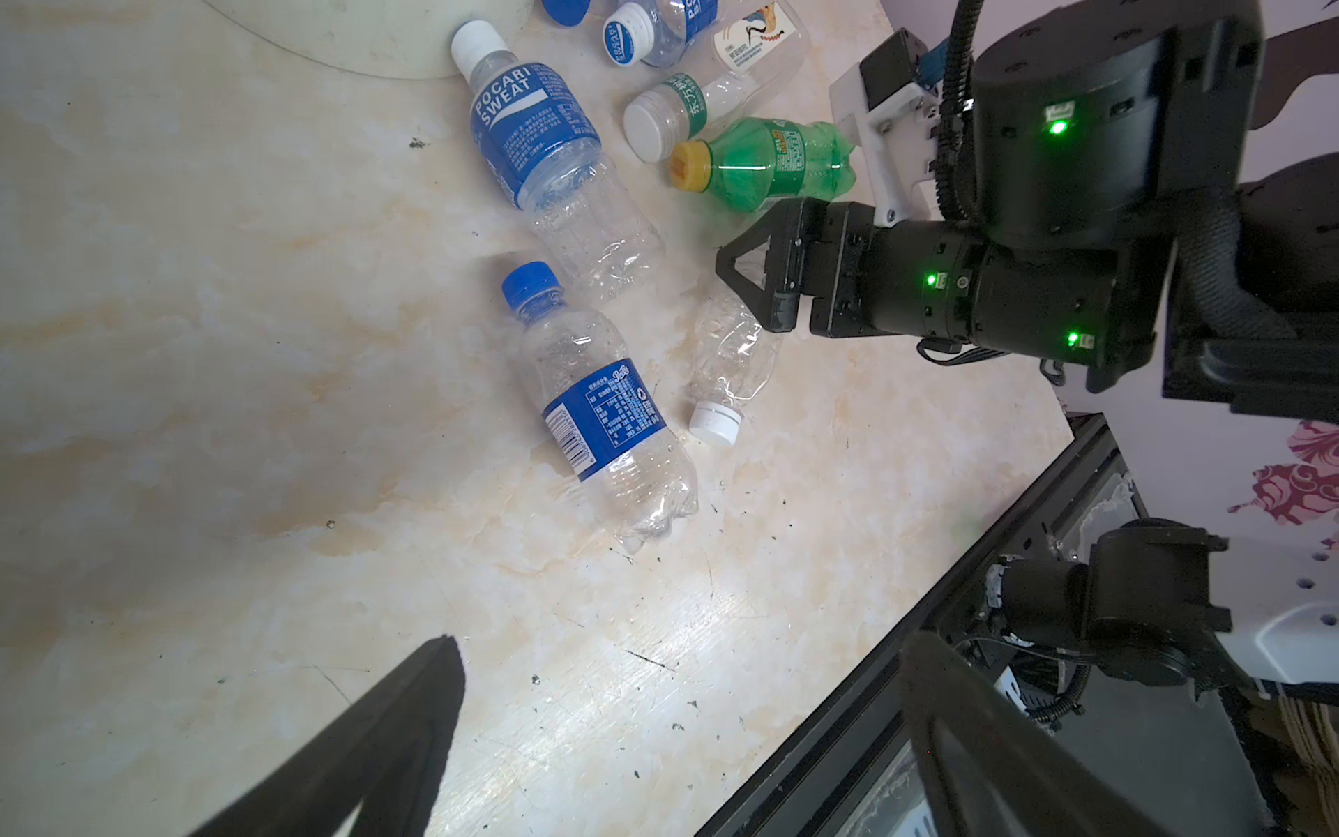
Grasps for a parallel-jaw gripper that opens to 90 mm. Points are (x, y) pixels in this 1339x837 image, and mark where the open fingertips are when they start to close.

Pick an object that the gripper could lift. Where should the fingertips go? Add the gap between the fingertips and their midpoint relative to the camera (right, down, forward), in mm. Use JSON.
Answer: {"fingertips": [[534, 464], [650, 370]], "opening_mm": 86, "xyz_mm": [-45, 8, 263]}

